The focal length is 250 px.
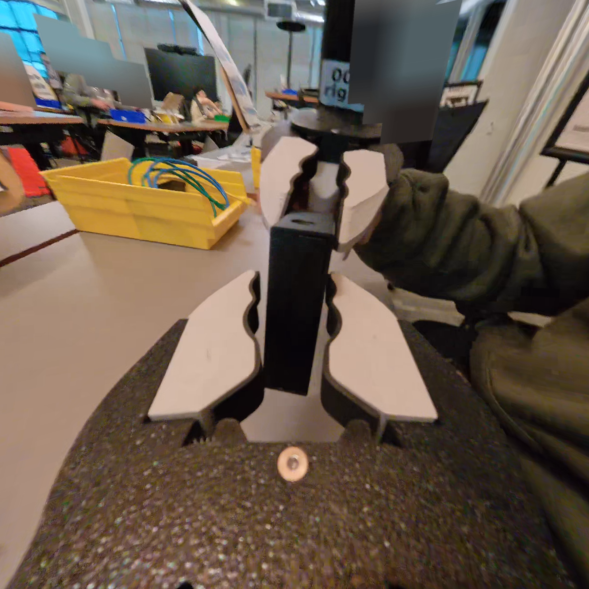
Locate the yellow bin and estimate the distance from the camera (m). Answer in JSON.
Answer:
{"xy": [133, 207], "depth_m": 0.426}

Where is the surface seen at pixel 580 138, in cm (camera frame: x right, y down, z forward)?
(63.3, -34.6, 54.8)

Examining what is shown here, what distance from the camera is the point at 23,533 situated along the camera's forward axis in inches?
5.82

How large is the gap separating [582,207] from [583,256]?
50mm

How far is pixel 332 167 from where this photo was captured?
189mm

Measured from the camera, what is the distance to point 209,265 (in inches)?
16.58

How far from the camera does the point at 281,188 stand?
0.128 metres

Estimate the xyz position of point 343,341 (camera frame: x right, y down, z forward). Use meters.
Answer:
(0.016, 0.016, 0.083)

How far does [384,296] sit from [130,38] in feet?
25.388

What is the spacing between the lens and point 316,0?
14.490ft

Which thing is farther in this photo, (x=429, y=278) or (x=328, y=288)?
(x=429, y=278)

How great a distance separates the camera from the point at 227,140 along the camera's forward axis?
4023 mm

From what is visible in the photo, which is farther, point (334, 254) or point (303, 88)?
point (303, 88)

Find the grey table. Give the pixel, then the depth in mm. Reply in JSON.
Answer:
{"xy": [95, 306], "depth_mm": 315}

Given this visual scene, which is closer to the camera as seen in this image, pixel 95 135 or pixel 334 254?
pixel 334 254

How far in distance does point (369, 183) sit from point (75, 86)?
4134 mm

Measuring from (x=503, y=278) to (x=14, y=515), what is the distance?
1.537 feet

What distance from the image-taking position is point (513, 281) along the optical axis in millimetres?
293

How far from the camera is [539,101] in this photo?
2.722 meters
